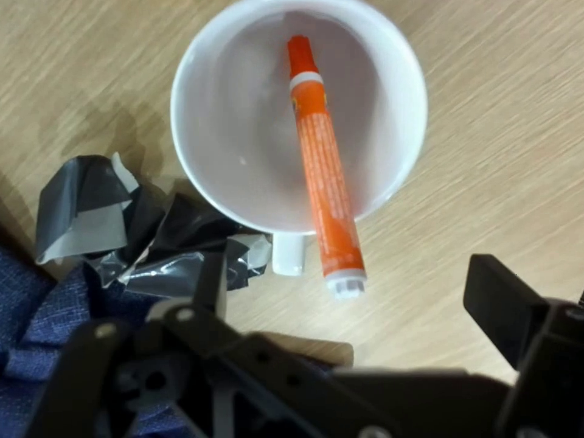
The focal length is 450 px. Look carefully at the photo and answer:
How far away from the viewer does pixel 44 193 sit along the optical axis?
0.24 metres

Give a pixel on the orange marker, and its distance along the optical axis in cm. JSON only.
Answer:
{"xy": [323, 164], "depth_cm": 16.5}

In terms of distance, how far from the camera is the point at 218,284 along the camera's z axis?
13.3 centimetres

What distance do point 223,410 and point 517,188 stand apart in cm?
24.3

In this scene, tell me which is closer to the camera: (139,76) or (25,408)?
(139,76)

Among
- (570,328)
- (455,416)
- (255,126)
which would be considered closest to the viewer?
(455,416)

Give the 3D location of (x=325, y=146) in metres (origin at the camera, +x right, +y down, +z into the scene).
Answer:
(0.012, -0.028, 0.170)

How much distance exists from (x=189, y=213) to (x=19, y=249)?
124 mm

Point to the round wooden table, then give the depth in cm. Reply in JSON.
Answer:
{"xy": [507, 152], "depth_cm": 26.6}

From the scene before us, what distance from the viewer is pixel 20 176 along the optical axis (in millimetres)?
261

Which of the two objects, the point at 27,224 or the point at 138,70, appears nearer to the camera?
the point at 138,70

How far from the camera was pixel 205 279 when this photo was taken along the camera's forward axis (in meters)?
0.13

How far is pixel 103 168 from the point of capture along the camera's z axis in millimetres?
228

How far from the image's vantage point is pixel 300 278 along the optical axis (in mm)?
305

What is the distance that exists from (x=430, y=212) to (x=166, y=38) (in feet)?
0.60

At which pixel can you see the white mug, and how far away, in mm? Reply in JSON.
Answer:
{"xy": [254, 134], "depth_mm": 204}

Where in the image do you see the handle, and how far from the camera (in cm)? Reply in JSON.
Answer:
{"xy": [289, 255], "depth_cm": 19.2}

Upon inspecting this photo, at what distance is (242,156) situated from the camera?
190 mm

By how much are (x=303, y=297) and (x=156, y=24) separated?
0.19 meters

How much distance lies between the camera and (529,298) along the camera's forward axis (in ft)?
0.43

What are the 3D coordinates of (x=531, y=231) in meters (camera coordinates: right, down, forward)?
(0.152, 0.008, 0.295)
